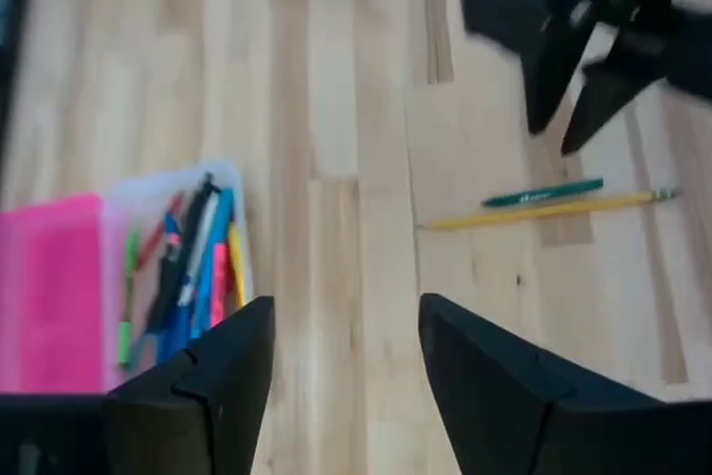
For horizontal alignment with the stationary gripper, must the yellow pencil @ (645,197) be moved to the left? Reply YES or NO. YES.
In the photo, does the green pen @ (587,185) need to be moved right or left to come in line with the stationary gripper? Left.
